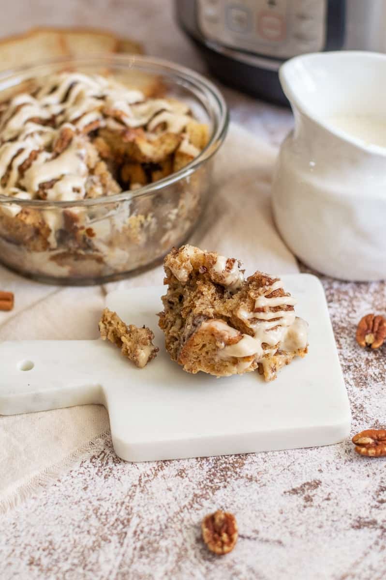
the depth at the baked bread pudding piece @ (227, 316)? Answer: 55.4 centimeters
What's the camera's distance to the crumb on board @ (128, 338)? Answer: 58.0 centimeters
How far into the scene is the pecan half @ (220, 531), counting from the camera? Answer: 50.3 centimeters
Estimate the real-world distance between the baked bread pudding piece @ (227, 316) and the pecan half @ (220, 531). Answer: 12.1 centimeters
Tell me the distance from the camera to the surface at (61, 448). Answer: 55.3 centimeters
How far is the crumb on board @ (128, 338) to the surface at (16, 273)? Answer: 13.2 centimeters
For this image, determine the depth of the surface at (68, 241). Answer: 62.6 centimeters
